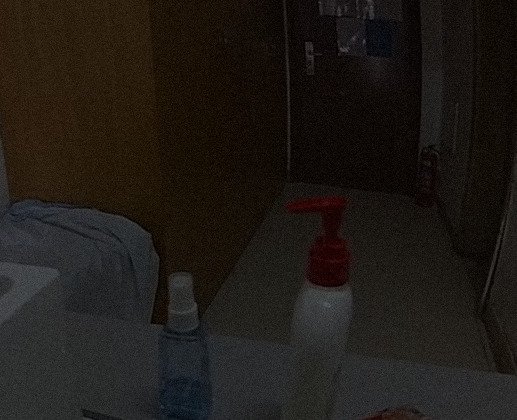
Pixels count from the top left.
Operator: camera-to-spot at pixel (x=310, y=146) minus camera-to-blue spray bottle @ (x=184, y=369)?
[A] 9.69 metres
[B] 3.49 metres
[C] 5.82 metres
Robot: B
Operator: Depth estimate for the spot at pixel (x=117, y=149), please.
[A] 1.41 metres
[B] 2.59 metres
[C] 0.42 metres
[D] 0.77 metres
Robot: A
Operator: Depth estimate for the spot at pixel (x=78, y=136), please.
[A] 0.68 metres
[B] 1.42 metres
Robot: B
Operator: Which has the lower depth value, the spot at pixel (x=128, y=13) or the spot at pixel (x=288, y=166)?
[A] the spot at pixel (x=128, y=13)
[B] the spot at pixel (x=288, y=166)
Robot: A
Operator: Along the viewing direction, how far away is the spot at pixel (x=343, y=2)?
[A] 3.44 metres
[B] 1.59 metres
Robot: A
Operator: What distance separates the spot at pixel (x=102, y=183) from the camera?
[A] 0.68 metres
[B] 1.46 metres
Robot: B
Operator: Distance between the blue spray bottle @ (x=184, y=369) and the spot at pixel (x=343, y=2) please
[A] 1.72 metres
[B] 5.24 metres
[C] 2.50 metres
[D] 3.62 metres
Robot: D
